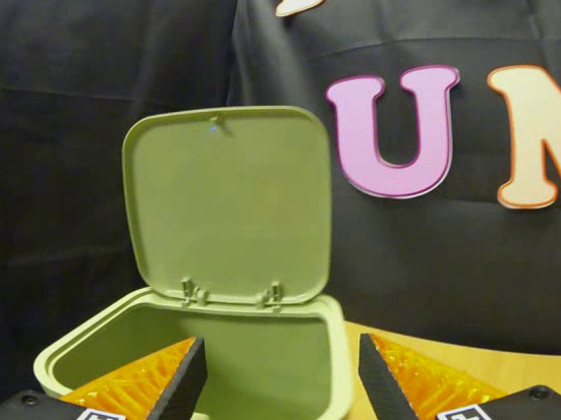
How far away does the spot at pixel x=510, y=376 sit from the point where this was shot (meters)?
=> 0.403 m
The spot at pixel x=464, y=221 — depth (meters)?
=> 0.573 m
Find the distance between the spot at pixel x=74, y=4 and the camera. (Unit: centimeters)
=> 68.5 cm
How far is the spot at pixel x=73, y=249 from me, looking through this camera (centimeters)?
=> 83.8 cm
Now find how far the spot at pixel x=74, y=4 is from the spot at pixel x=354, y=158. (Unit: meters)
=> 0.980 m
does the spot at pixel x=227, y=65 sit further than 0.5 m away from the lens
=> yes
